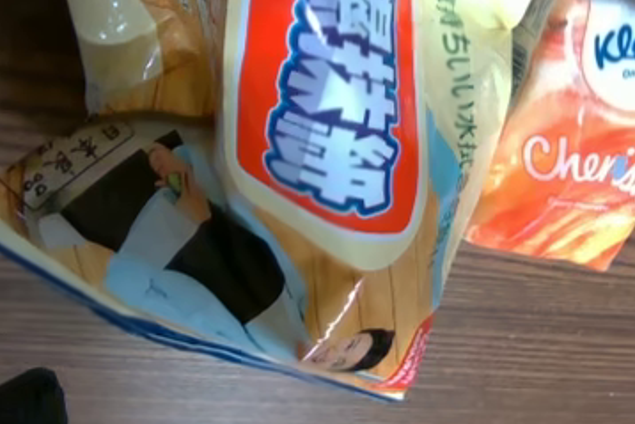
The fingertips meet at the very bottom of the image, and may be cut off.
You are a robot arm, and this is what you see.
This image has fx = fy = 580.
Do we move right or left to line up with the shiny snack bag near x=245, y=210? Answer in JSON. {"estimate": "left"}
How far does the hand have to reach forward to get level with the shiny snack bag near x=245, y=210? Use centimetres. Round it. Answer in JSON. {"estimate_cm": 4}
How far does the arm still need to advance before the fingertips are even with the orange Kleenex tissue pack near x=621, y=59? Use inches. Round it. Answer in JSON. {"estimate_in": 3}
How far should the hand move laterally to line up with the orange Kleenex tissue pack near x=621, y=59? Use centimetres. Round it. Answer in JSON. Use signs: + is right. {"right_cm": 7}
